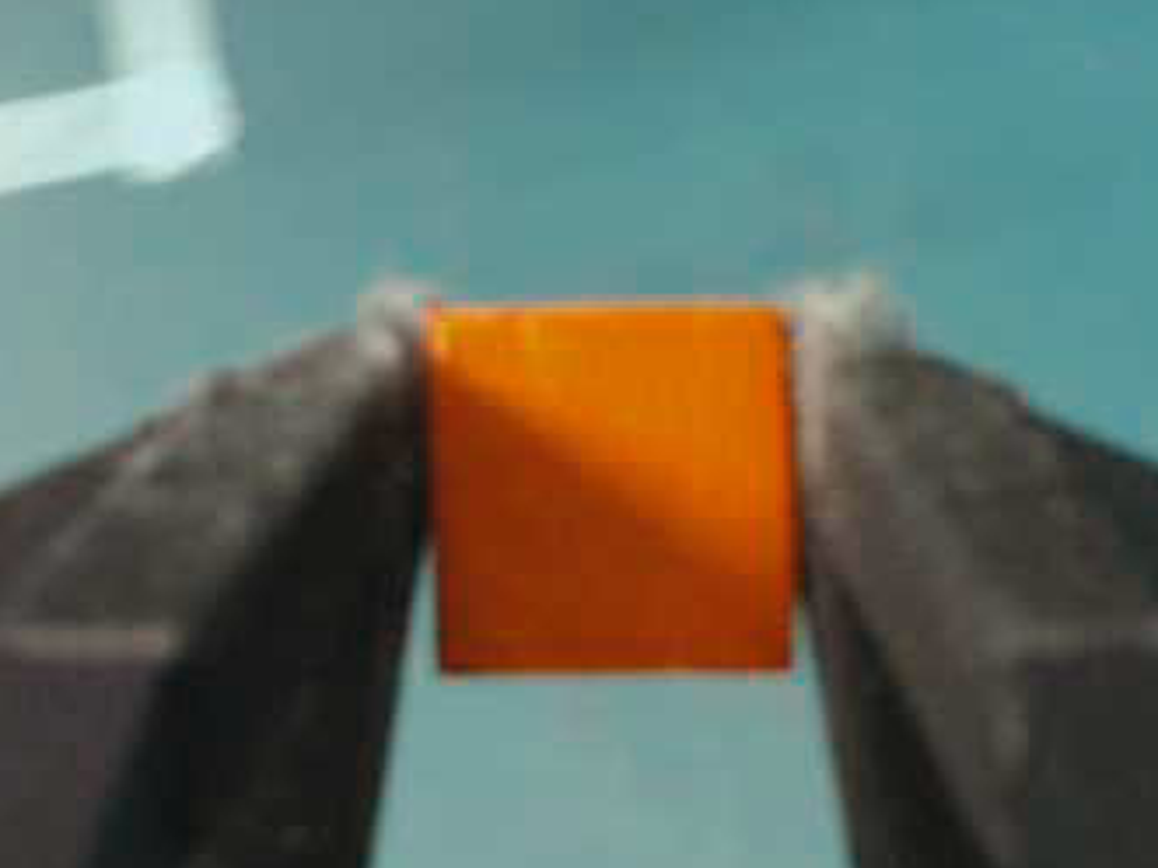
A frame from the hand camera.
**Question:** Set the gripper width for the block: how wide is it? (Unit: millimeters)
**Answer:** I'd put it at 24 mm.

**Question:** Find the distance between the block and the camera. (Unit: millimeters)
**Answer:** Its depth is about 149 mm.

